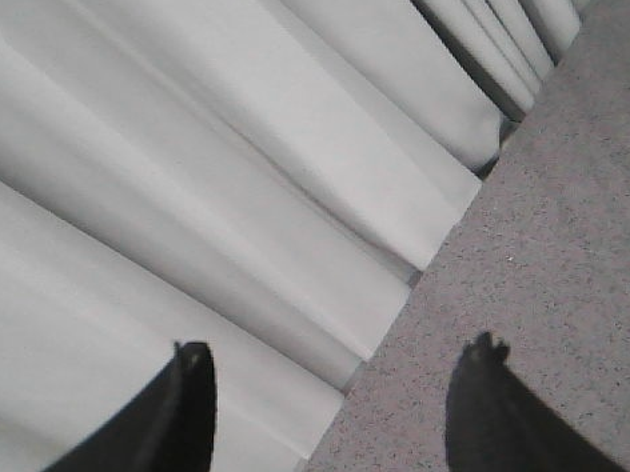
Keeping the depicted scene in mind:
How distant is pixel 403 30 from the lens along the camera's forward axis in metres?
0.69

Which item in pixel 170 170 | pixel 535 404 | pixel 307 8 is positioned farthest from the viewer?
pixel 307 8

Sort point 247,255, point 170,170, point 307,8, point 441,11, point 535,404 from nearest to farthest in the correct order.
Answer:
point 535,404 < point 170,170 < point 247,255 < point 307,8 < point 441,11

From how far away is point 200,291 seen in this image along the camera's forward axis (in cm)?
60.0

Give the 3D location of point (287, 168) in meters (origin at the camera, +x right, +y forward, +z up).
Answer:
(-0.027, 0.638, 0.066)

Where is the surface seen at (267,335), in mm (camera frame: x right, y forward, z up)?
(-46, 644, -96)

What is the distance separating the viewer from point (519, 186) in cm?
70.6

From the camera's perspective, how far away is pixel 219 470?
2.064 ft

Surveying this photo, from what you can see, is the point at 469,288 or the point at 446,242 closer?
the point at 469,288

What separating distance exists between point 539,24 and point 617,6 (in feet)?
0.30

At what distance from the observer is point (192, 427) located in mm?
98

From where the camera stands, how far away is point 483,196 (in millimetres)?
732

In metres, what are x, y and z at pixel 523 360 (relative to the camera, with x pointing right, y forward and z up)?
(0.182, 0.578, -0.109)

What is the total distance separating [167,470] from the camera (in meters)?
0.09

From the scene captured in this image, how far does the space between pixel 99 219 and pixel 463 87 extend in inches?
17.39

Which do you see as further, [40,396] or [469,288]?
[469,288]

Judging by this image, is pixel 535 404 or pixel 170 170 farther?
pixel 170 170

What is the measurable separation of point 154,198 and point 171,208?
0.02m

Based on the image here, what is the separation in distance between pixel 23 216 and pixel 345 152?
0.29 metres

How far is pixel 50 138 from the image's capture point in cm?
50.6

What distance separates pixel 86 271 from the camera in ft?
1.63

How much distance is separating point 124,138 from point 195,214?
8.5cm

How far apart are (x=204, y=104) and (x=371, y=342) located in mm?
296
